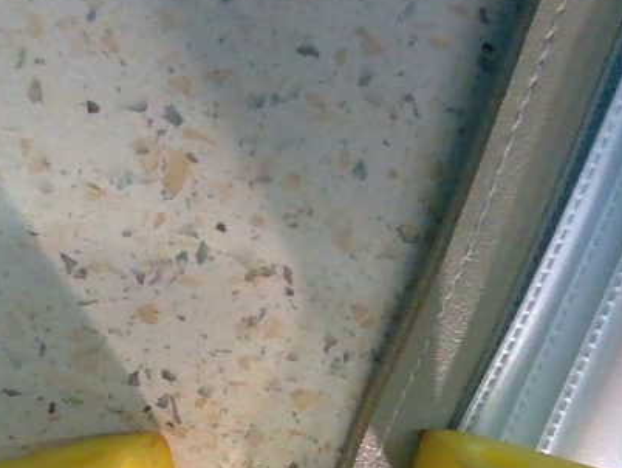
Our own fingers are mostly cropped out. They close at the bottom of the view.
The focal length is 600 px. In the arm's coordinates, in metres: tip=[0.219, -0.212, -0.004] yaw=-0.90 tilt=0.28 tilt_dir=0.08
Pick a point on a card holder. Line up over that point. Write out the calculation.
Card holder: at (468, 268)
Where the gripper would land: (289, 457)
Error right in the image ≈ 0.023 m
Error up in the image ≈ 0.031 m
Image right, in the arm's axes = (cos(yaw), sin(yaw)) = (cos(-0.90), sin(-0.90)) = (0.622, -0.783)
Image up, in the arm's axes = (-sin(yaw), cos(yaw)) = (0.783, 0.622)
Move = error right · image right + error up · image up = 0.023 · (0.622, -0.783) + 0.031 · (0.783, 0.622) = (0.039, 0.001) m
Goal = tip + move = (0.219, -0.212) + (0.039, 0.001) = (0.258, -0.211) m
Length of the move = √(0.039² + 0.001²) = 0.039 m
Lined up to begin with (within 0.02 m)? 0.039 ≥ 0.02, so no
